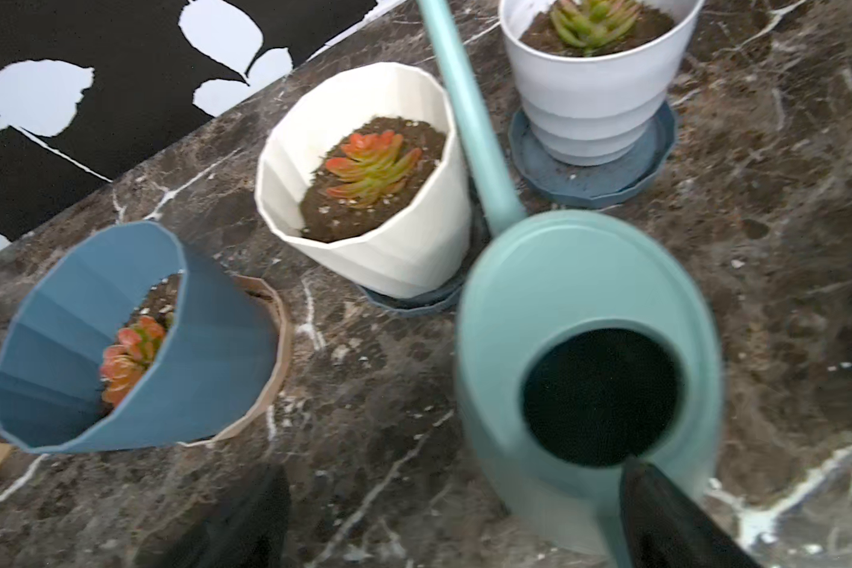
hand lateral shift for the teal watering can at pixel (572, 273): right: 0.041 m
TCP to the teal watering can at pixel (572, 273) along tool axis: 0.058 m
